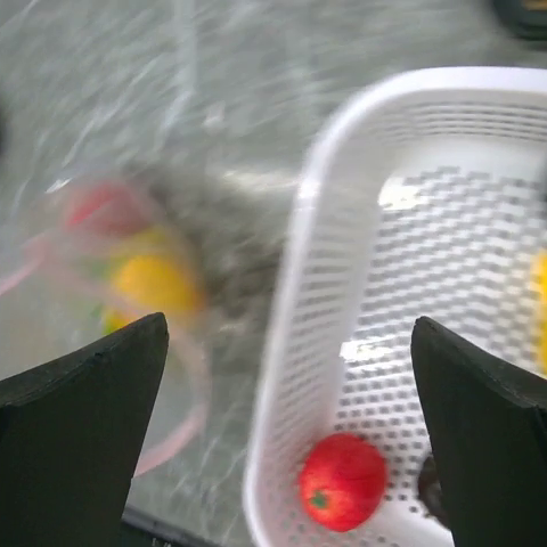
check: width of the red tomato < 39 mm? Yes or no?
No.

